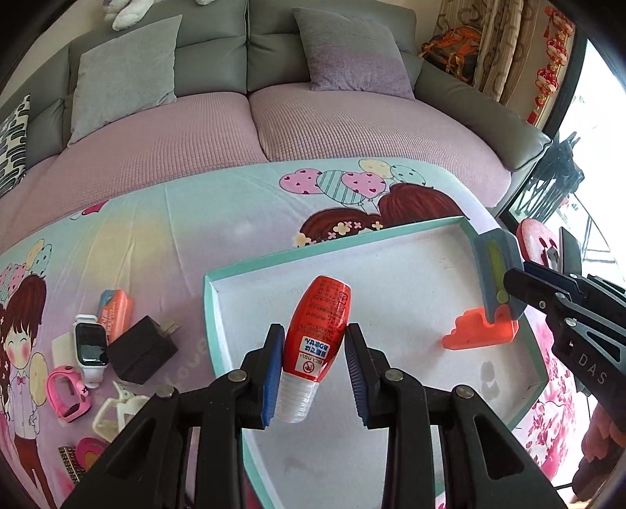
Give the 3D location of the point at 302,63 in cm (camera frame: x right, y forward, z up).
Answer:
(-3.3, 59.2, 69.9)

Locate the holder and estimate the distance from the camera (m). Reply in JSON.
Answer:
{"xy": [495, 274], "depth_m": 0.135}

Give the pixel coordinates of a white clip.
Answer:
[117, 411]

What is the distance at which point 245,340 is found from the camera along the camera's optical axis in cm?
18.3

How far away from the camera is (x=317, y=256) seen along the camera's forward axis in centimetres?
21.3

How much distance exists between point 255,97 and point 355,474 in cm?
90.0

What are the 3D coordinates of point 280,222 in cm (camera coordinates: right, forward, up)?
(-3.4, 25.5, 5.1)

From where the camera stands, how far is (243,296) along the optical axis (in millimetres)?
203

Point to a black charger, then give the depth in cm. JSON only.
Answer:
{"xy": [143, 351], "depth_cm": 13.7}

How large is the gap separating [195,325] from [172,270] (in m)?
0.066

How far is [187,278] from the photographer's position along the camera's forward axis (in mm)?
210

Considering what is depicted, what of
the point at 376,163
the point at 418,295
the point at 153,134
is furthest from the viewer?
the point at 153,134

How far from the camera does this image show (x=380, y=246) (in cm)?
23.5

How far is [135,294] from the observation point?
0.193 m

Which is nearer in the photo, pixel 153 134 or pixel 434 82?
pixel 153 134

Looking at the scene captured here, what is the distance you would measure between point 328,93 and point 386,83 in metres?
0.251

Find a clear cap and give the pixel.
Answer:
(297, 399)

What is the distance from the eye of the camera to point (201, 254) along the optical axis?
0.737ft

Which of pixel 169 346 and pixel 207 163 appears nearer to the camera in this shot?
pixel 169 346

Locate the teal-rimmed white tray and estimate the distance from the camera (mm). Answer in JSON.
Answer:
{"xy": [250, 270], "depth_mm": 195}

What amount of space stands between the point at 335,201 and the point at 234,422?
26.3 centimetres

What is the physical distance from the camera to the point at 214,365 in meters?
0.146

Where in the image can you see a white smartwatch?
[90, 347]
